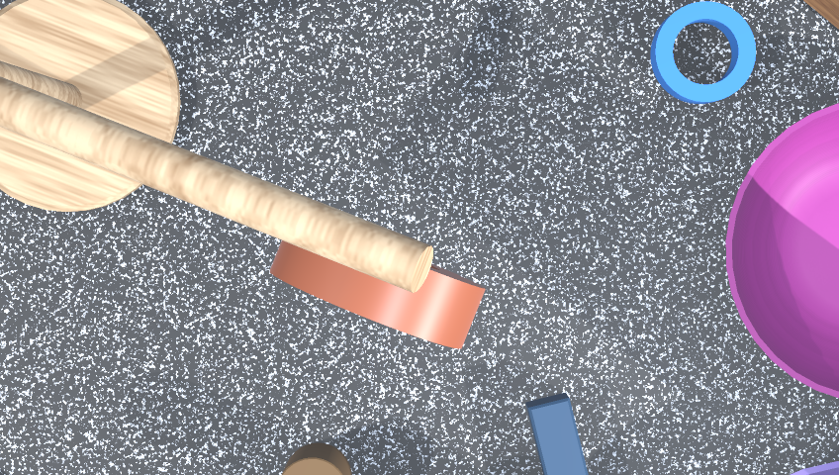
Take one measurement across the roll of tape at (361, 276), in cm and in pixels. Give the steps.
Actual size ≈ 6.0 cm
Opposite edges: (280, 246), (473, 318)
Size in the image = √((473 − 280)² + (318 − 246)²) = 206 px
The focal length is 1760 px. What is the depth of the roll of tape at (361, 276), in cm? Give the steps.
Depth = focal length × actual size / size in the image = 1760 × 6.0 / 206 = 51.3 cm
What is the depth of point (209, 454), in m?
0.881
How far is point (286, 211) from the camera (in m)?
0.476
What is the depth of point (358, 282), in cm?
49.1
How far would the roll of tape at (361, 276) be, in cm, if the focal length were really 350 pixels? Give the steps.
Depth = focal length × actual size / size in the image = 350 × 6.0 / 206 = 10.2 cm
